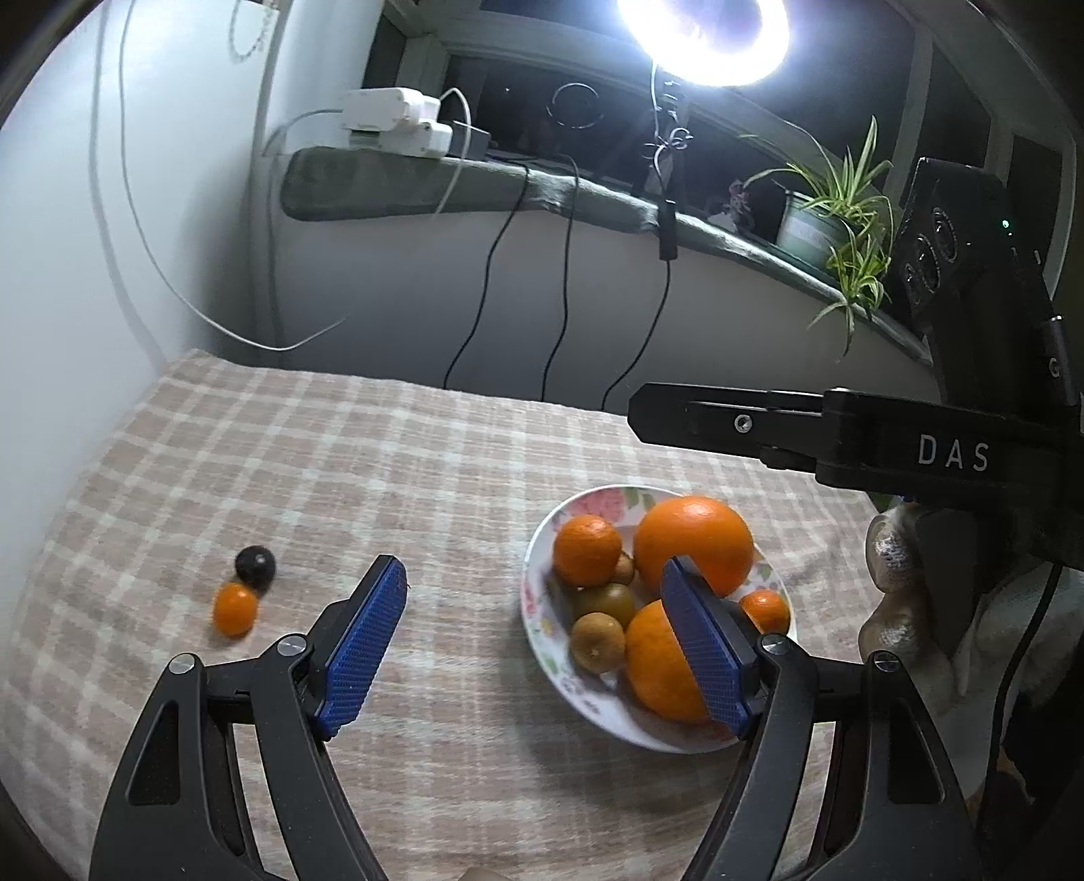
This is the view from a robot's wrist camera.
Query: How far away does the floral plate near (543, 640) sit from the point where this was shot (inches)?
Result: 7.2 in
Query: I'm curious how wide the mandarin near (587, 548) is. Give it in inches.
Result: 1.5 in
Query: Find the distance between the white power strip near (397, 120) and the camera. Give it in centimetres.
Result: 29.9 cm
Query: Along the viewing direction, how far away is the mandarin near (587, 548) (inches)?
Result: 8.1 in
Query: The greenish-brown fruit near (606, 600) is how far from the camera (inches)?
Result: 8.2 in
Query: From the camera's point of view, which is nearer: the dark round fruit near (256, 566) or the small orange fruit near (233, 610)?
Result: the small orange fruit
